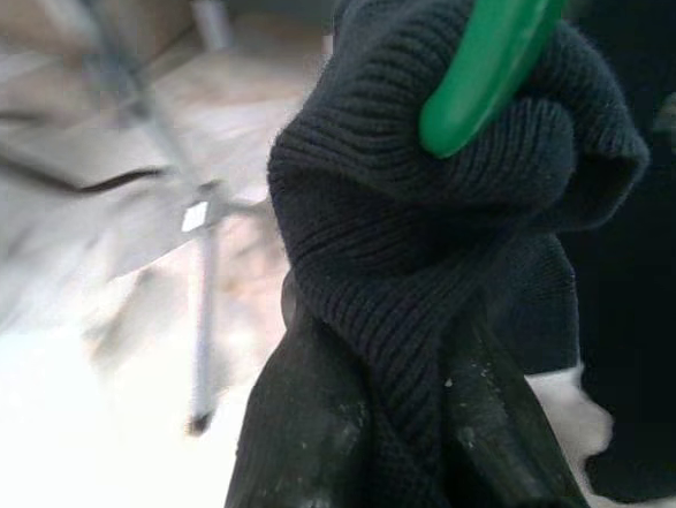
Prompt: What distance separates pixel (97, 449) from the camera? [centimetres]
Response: 74.6 cm

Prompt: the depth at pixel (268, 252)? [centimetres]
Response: 91.3 cm

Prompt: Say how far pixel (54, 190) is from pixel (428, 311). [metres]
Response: 0.893 m

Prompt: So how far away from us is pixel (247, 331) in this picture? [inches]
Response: 32.5 in

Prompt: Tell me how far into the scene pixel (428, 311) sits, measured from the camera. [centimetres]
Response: 6.1 cm

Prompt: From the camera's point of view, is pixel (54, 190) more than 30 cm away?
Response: Yes

